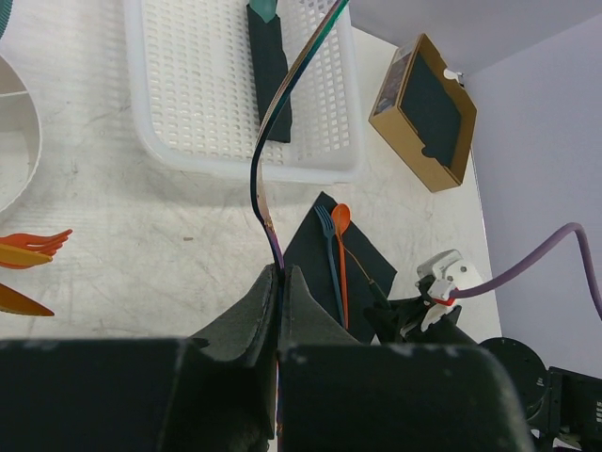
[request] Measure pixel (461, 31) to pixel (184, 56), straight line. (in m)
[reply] 0.592
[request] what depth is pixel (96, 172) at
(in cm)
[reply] 35.1
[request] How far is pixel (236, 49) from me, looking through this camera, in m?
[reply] 0.466
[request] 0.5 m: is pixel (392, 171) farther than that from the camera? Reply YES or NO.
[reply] YES
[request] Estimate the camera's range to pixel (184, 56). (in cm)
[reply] 42.0
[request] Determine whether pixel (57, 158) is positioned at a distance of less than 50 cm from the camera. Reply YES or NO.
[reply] YES
